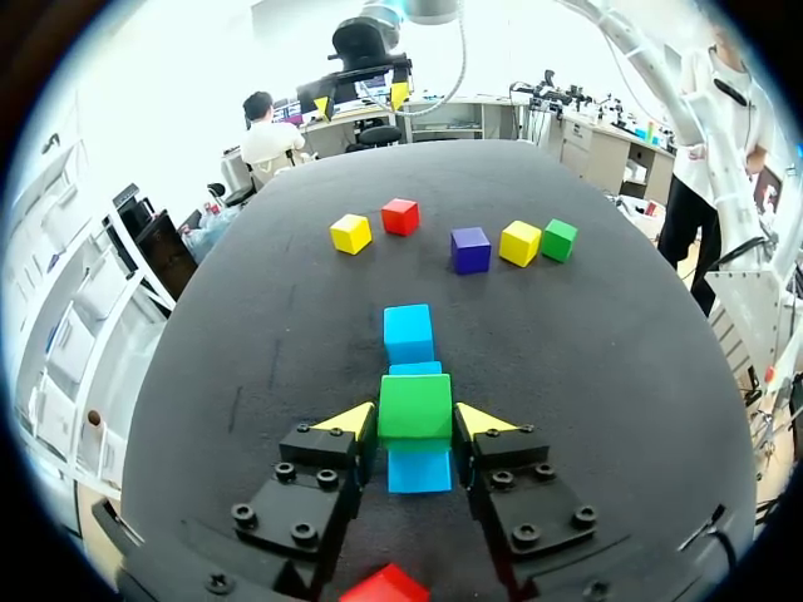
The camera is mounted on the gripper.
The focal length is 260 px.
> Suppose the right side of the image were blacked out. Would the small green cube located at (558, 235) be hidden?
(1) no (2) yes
2
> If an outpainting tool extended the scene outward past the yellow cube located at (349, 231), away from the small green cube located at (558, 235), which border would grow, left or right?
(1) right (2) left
2
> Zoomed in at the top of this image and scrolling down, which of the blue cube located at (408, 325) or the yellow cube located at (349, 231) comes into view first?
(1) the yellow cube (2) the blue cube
1
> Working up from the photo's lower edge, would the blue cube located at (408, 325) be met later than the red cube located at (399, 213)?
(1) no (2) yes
1
